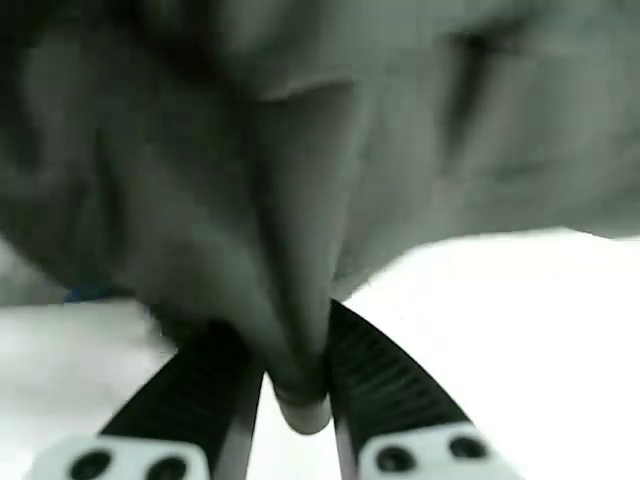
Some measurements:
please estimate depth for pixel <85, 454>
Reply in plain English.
Pixel <85, 454> lies at roughly 7.2 cm from the camera.
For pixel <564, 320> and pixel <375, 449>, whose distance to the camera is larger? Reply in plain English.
Of pixel <564, 320> and pixel <375, 449>, the one farther from the camera is pixel <564, 320>.
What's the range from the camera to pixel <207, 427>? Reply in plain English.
Looking through the camera, pixel <207, 427> is about 8.2 cm away.
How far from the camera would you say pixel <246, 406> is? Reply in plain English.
The range from the camera to pixel <246, 406> is 9.4 cm.
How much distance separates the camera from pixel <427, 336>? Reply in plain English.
The camera depth at pixel <427, 336> is 18.0 cm.
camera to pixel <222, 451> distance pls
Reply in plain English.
The z-distance from the camera to pixel <222, 451> is 7.8 cm.
